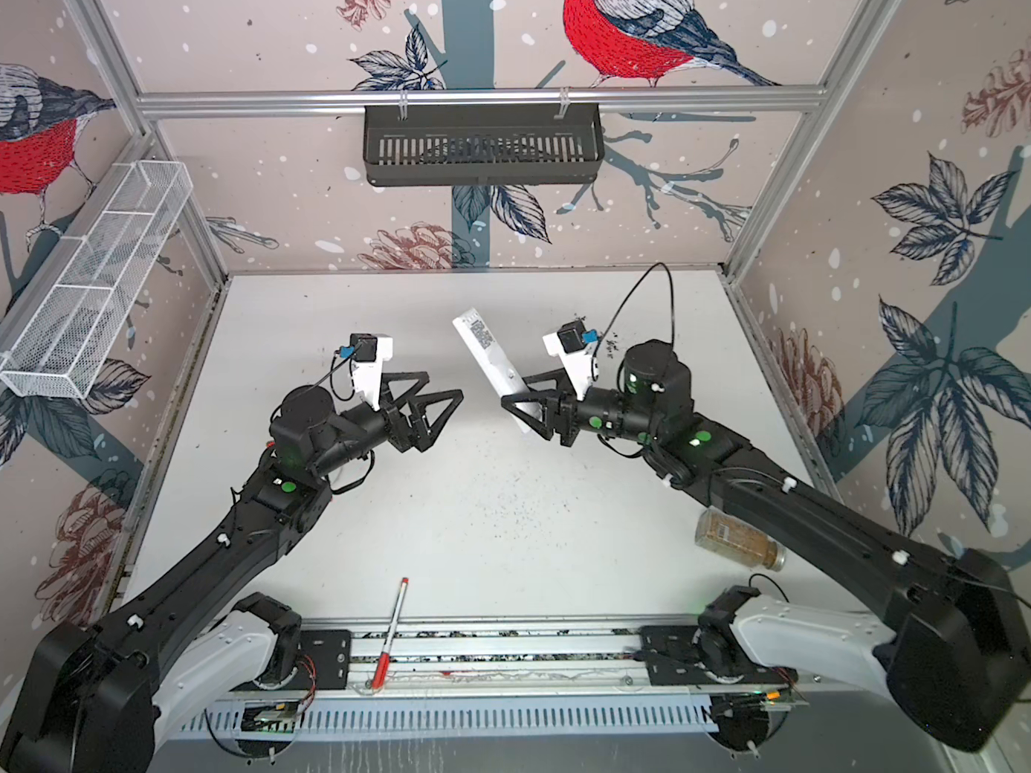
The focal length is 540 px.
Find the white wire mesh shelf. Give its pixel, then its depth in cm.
(120, 233), 88.3 cm
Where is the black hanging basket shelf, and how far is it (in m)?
(404, 146), 0.977 m
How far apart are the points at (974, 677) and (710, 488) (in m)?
0.218
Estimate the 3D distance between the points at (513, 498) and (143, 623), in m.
0.585
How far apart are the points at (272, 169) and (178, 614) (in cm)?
86.1
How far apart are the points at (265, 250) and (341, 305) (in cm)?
22.7
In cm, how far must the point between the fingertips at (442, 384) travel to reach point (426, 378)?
5.0
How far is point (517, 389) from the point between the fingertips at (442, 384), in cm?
10.2
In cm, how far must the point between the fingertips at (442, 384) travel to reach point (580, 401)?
18.3
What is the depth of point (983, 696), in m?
0.400
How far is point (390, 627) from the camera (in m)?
0.769
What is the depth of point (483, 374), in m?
0.727
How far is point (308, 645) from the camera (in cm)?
76.1
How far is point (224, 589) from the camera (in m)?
0.510
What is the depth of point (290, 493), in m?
0.596
